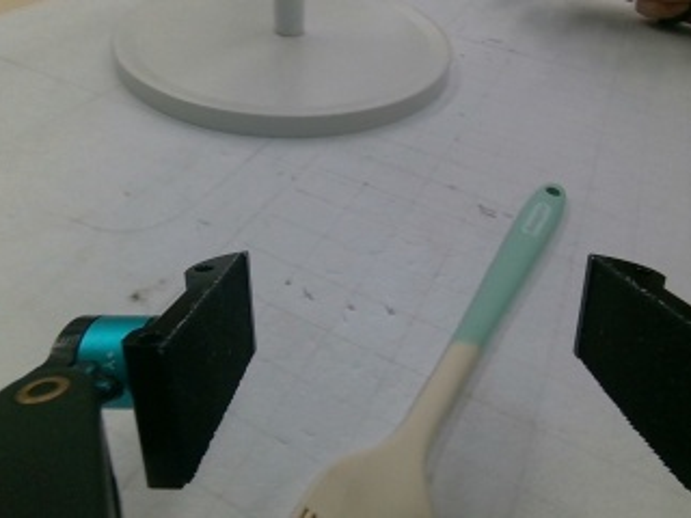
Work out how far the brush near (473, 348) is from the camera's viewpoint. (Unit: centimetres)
15.8

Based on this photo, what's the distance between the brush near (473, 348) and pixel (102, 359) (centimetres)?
11.6

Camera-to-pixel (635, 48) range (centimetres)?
35.8

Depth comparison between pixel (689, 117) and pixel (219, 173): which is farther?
pixel (689, 117)

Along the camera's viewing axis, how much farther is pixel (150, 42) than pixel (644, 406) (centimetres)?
20.1

